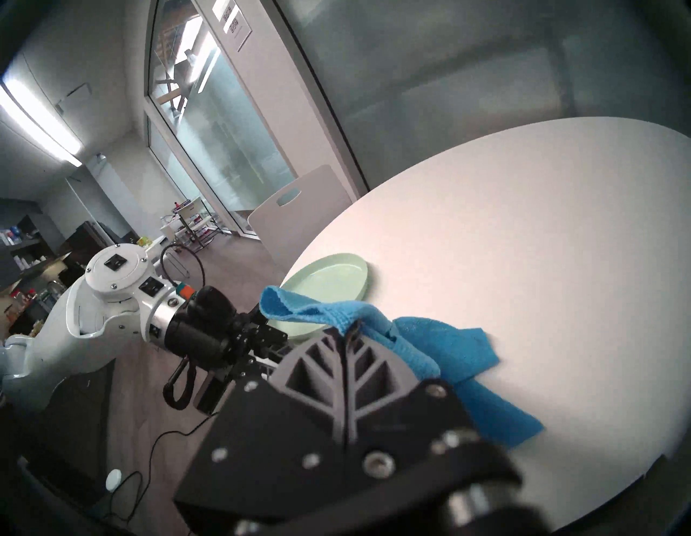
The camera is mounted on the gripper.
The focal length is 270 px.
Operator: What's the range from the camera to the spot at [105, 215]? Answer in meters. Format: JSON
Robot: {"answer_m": 4.775}
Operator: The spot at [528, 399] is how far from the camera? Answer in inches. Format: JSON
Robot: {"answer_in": 7.2}
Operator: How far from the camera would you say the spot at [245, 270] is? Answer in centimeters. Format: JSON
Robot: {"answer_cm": 293.0}
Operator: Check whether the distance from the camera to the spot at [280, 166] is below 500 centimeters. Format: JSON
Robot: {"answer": true}
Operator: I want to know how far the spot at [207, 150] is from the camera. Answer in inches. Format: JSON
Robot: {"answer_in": 116.6}
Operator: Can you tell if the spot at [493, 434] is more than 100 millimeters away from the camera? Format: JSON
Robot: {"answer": true}
